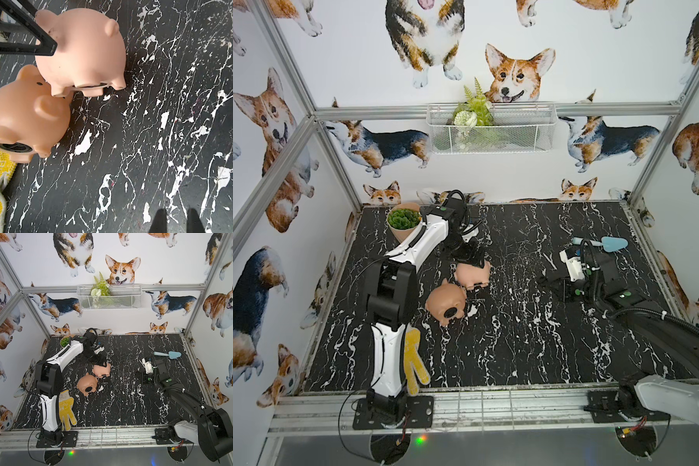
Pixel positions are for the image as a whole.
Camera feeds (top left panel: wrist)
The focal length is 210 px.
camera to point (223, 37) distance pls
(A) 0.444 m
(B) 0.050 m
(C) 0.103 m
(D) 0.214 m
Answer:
(D) 0.214 m
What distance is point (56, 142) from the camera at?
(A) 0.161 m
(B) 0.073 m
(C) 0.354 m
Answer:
(C) 0.354 m
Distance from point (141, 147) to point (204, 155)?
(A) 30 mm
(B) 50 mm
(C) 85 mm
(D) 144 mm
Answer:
(C) 85 mm
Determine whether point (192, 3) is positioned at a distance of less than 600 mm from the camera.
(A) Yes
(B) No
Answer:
(A) Yes
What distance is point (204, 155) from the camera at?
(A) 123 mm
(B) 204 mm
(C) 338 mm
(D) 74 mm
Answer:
(B) 204 mm
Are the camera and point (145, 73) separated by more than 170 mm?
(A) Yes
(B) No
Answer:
(A) Yes
